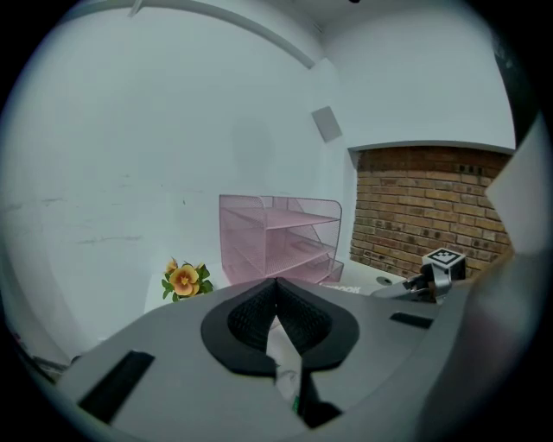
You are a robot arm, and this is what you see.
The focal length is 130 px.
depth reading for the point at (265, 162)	562 millimeters
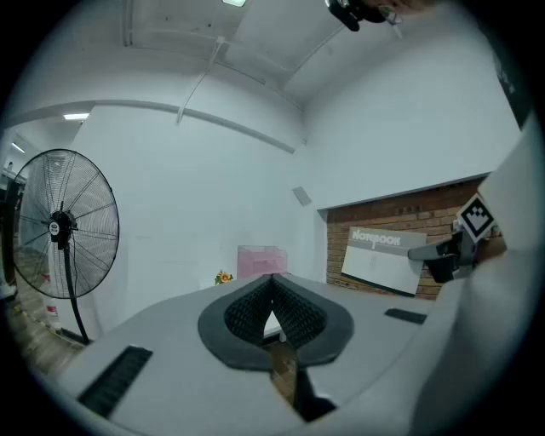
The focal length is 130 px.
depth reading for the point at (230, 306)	63 millimeters
